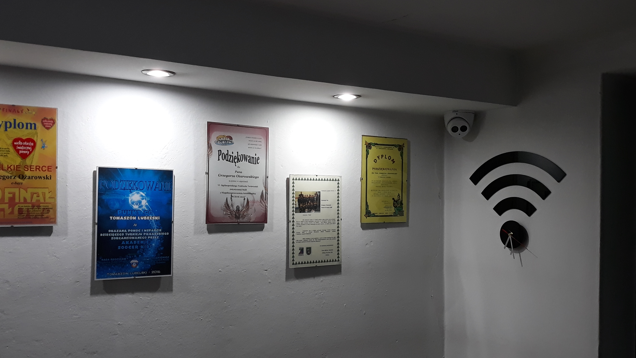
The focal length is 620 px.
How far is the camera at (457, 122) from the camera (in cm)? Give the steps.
Endpoints: (444, 118), (474, 118)
True size ≈ 10.9 cm
Size in the image = 474 - 444 = 30 px
Depth = focal length · true size / size in the image = 620 · 10.9 / 30 = 225.3 cm
